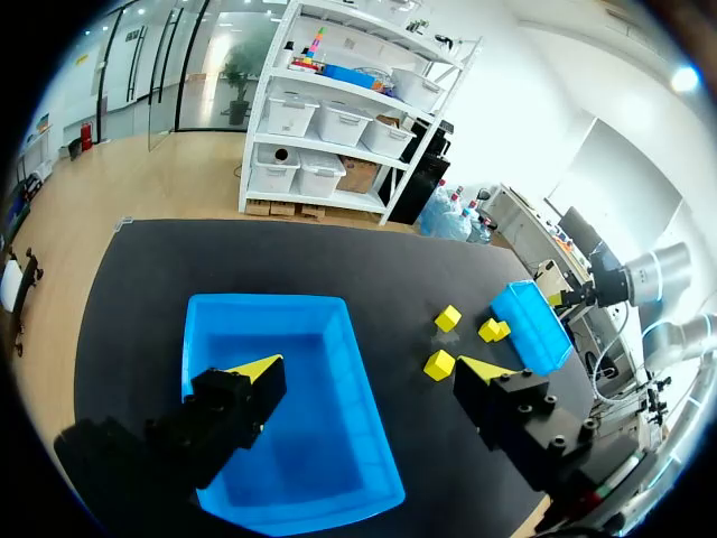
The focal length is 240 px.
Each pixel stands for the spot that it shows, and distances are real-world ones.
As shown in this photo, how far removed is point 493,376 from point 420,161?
179.4 cm

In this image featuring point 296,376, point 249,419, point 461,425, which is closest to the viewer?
point 249,419

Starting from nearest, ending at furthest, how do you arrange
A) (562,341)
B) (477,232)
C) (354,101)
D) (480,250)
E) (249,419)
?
(249,419)
(562,341)
(480,250)
(354,101)
(477,232)

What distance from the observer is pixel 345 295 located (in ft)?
1.184

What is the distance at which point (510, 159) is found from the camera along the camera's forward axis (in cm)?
223.4

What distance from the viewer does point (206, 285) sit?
0.884 feet

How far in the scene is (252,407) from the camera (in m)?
0.069

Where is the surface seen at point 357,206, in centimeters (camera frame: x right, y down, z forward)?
(-8.5, -49.8, 170.3)

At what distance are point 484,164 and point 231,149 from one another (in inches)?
108.77

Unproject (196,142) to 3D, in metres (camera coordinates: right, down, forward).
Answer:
(-1.918, -1.454, 1.787)

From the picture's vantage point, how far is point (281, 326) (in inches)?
10.16

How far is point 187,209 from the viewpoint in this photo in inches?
48.15

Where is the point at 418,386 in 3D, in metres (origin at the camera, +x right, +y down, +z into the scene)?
(0.069, 0.158, 0.301)

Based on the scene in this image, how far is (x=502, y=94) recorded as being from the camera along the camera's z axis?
1.593m

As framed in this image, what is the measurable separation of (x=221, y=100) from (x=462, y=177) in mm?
3017

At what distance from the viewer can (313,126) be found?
1.354 m

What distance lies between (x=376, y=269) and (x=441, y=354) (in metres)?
0.191

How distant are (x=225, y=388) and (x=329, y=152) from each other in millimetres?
1803

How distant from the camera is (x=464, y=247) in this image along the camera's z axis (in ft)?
2.120

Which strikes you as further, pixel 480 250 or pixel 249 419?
pixel 480 250

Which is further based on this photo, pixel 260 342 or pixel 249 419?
pixel 260 342

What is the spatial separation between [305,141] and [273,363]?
139.2cm

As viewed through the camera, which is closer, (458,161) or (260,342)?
(260,342)
